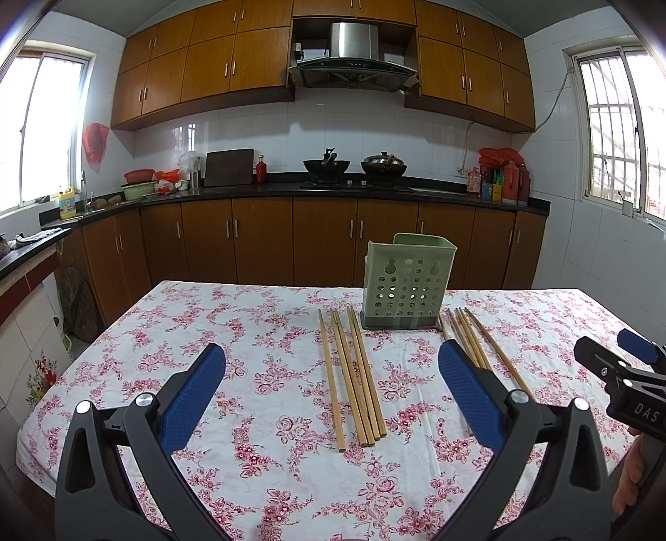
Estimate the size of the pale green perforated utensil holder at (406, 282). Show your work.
Physical size ≈ 15.3 cm
Edges: (404, 329), (413, 233)
Size in the image = √((413 − 404)² + (329 − 233)²) = 96 px
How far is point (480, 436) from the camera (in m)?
0.06
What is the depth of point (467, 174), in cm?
188.4
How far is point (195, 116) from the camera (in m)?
1.68
